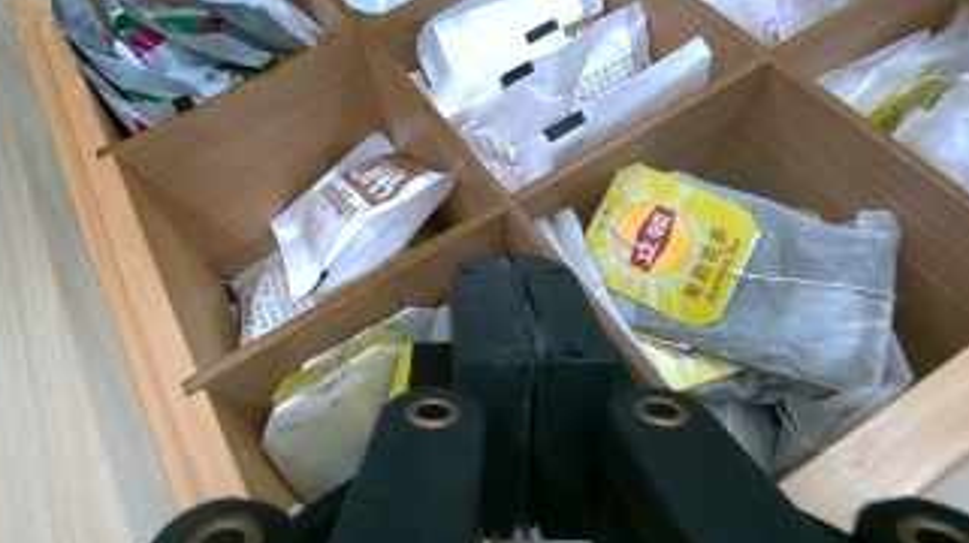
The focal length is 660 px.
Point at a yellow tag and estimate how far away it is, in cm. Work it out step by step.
Location: (668, 233)
Edges: (598, 212), (736, 275)
Size in pixels = sqrt((736 - 598)^2 + (275 - 212)^2) = 152 px
Physical size: about 3.1 cm
Depth = focal length * physical size / size in pixels = 660 * 3.1 / 152 = 13.5 cm
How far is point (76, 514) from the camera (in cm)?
18.8
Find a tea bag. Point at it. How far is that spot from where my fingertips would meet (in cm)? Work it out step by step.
Where the fingertips would meet: at (500, 300), depth: about 11.2 cm
Tea bag: at (348, 224), depth: about 15.5 cm
Forward = object depth - fingertip depth = 15.5 - 11.2 = 4.3 cm
Right of the fingertips: about -3.2 cm
Down from the fingertips: about -1.5 cm
Straight-line distance = sqrt(forward^2 + right^2 + down^2) = sqrt(4.3^2 + (-3.2)^2 + (-1.5)^2) = 5.6 cm
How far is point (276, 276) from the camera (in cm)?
18.0
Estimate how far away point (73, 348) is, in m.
0.217
